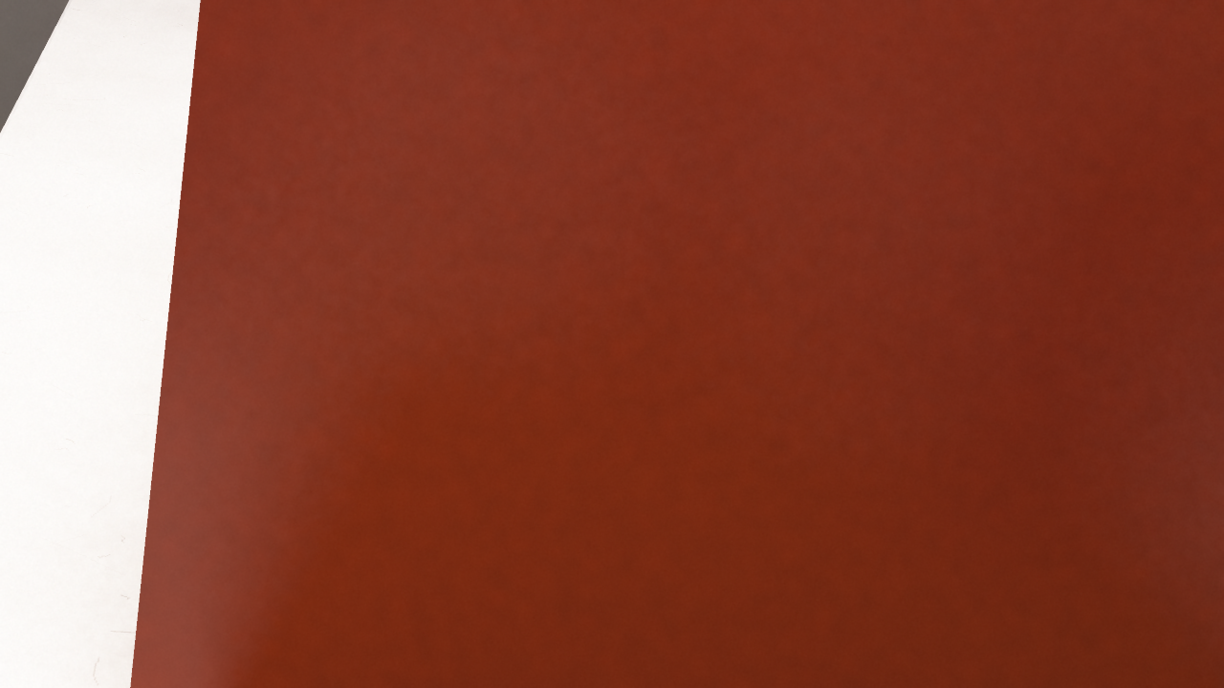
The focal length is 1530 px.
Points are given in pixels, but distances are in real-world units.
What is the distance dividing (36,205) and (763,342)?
1.064 feet

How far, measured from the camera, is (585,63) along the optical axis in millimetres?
232

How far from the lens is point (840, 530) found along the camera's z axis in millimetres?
267

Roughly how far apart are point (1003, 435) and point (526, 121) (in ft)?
0.317

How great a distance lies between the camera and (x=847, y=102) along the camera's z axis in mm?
234

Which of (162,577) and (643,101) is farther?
(162,577)

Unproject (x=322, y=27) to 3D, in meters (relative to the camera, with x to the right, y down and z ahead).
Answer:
(-0.044, -0.048, 0.230)

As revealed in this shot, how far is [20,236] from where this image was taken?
0.471 meters

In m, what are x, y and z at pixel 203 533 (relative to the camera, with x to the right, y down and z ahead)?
(-0.072, 0.033, 0.269)

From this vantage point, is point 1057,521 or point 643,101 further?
point 1057,521

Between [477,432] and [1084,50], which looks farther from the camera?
[477,432]

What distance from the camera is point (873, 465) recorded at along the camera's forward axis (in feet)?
0.858

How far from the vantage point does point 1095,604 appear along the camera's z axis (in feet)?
0.896

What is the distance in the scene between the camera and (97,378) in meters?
0.405

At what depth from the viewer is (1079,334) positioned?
25.0 centimetres

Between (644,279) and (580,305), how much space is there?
11mm

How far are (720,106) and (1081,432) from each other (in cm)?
8.5

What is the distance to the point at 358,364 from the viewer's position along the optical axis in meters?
0.254

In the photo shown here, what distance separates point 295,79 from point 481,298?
0.149 feet

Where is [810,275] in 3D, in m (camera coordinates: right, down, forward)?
(0.032, -0.011, 0.246)

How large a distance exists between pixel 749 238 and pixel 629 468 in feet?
0.153
